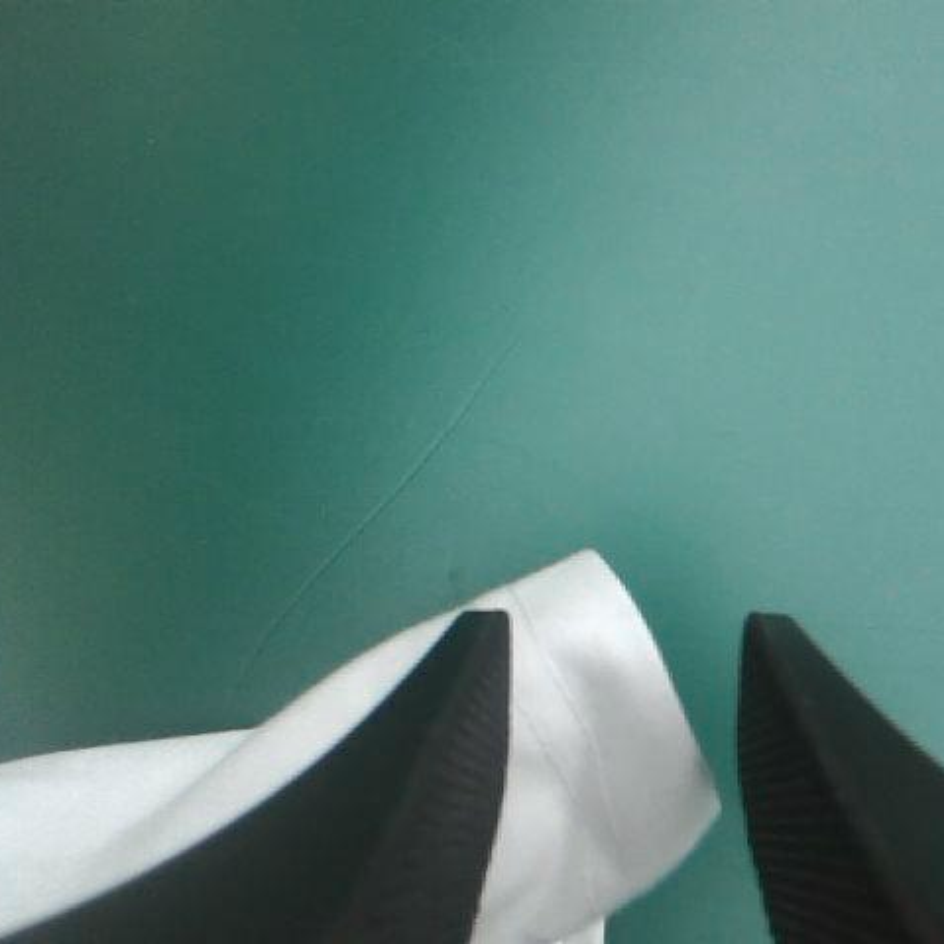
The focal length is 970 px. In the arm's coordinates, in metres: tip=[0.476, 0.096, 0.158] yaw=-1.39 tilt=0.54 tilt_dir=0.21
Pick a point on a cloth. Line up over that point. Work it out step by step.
Cloth: pixel (115, 821)
Going straight down, the gripper lands at: (622, 662)
Gap right in the image ≈ -0.090 m
Gap up in the image ≈ -0.029 m
Image right, in the arm's axes = (cos(yaw), sin(yaw)) = (cos(-1.39), sin(-1.39)) = (0.180, -0.984)
Image up, in the arm's axes = (-sin(yaw), cos(yaw)) = (0.984, 0.180)
Move = gap right · image right + gap up · image up = -0.090 · (0.180, -0.984) + (-0.029) · (0.984, 0.180) = (-0.045, 0.083) m
Target = tip + move = (0.476, 0.096) + (-0.045, 0.083) = (0.431, 0.179) m
Distance to move = √((-0.045)² + 0.083²) = 0.094 m
Lined up before the move (within 0.02 m)? 0.094 ≥ 0.02, so no
